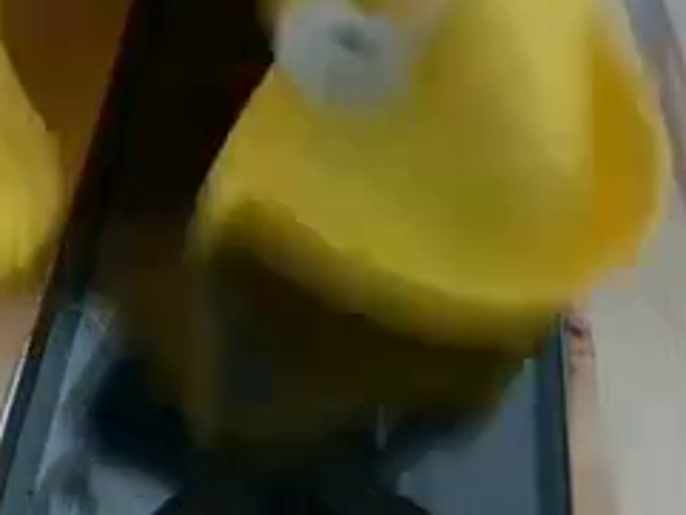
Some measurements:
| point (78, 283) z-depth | 114 millimetres |
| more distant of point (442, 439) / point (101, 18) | Point (101, 18) |
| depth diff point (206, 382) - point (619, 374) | -24 millimetres |
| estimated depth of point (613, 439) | 126 millimetres |
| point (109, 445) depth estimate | 102 millimetres |
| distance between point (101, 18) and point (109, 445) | 73 millimetres |
